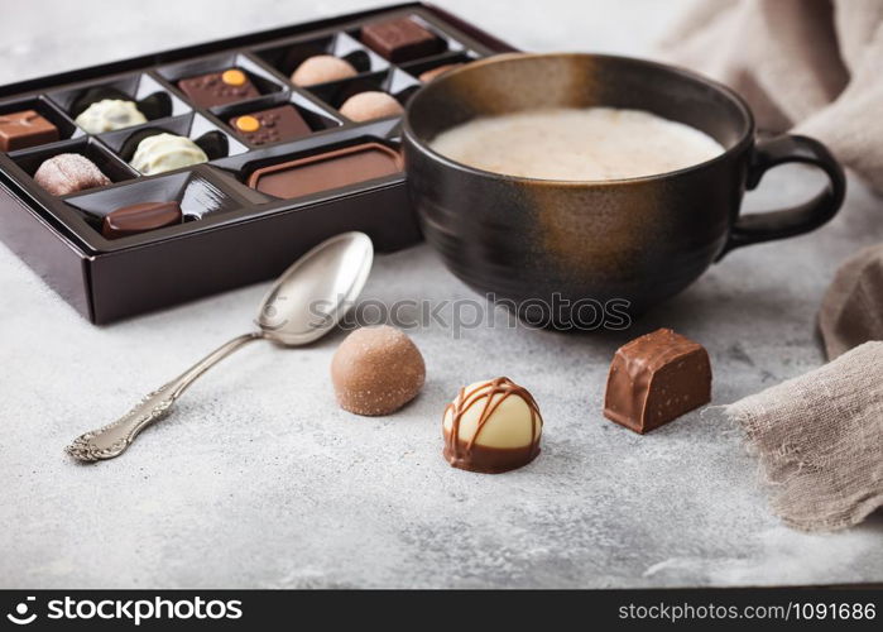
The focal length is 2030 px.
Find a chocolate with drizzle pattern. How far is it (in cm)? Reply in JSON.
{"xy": [484, 453], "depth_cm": 58.9}
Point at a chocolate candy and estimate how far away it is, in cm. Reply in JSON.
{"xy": [327, 171], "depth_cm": 70.6}
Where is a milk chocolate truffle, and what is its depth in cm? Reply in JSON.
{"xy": [657, 381], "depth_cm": 60.4}
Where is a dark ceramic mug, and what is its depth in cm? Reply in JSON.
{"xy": [596, 214], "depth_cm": 60.7}
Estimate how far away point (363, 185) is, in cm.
68.5
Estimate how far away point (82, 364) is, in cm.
63.6
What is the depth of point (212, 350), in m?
0.646
